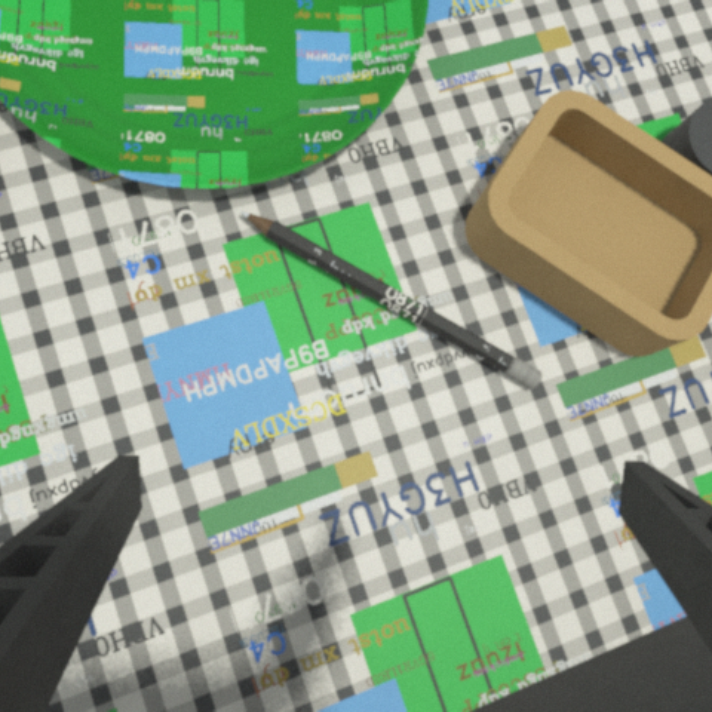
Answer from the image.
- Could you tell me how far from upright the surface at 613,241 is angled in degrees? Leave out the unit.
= 90
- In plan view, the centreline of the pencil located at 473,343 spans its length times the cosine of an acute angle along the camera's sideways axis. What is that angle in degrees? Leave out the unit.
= 28
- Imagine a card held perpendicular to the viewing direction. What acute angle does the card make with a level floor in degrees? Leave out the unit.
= 15
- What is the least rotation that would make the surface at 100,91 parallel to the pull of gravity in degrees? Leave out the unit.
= 89
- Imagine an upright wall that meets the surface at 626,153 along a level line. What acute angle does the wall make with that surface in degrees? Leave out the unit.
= 0
